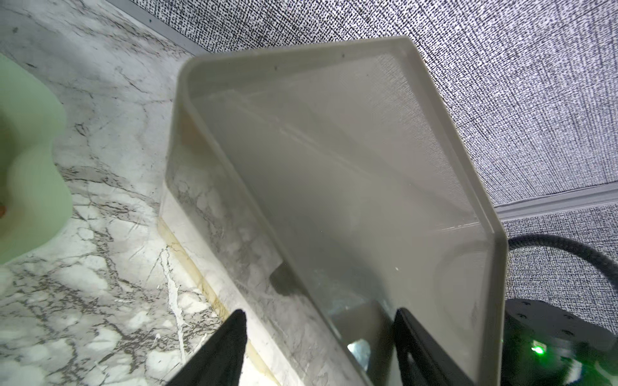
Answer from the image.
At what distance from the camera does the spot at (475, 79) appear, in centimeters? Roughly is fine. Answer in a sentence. The spot at (475, 79) sits 34 cm from the camera.
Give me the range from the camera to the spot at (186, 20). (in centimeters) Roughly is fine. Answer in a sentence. The spot at (186, 20) is at a depth of 28 cm.
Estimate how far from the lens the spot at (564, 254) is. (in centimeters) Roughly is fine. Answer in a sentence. The camera is separated from the spot at (564, 254) by 55 cm.
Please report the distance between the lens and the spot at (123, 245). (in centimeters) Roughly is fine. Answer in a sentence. Judging by eye, the spot at (123, 245) is 20 cm from the camera.
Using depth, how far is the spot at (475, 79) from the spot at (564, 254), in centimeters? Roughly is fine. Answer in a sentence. The spot at (475, 79) and the spot at (564, 254) are 55 cm apart.
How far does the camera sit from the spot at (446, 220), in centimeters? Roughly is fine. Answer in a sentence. Along the camera's viewing axis, the spot at (446, 220) is 15 cm out.
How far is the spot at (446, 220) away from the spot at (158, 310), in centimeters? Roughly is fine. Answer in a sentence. The actual distance between the spot at (446, 220) and the spot at (158, 310) is close to 26 cm.
